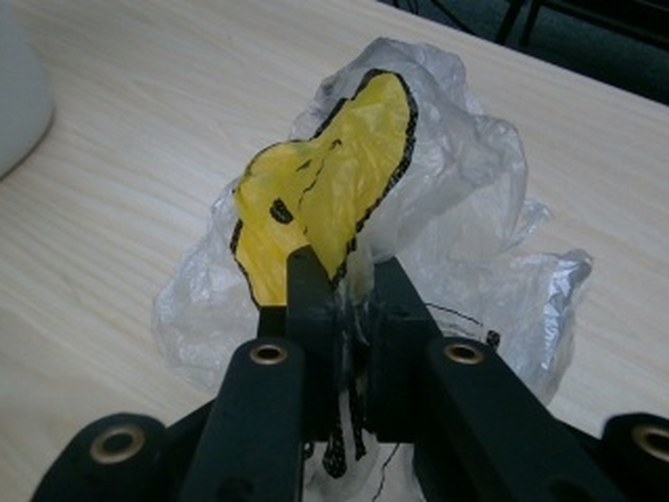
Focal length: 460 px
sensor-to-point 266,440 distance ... 5 centimeters
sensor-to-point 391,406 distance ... 8 centimeters
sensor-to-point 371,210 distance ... 10 centimeters
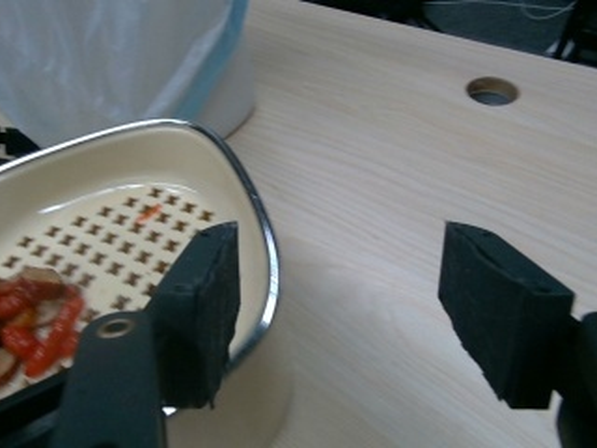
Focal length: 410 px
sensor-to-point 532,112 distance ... 37 centimeters
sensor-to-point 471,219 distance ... 30 centimeters
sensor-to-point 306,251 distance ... 30 centimeters
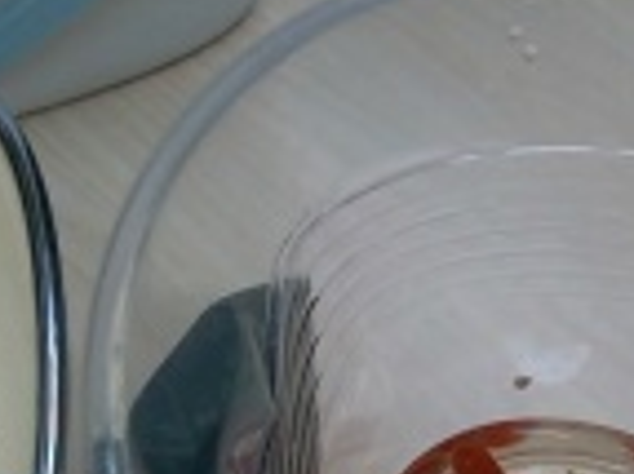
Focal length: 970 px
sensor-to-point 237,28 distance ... 40 centimeters
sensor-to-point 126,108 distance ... 37 centimeters
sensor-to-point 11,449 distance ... 17 centimeters
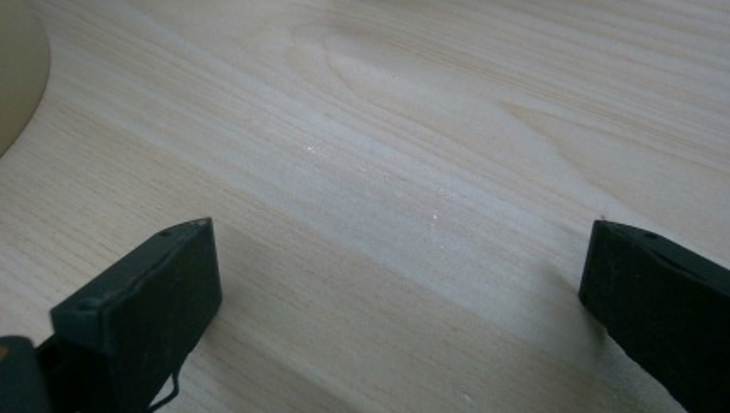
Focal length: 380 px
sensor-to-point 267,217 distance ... 11 centimeters
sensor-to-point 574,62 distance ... 14 centimeters
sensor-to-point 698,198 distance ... 11 centimeters
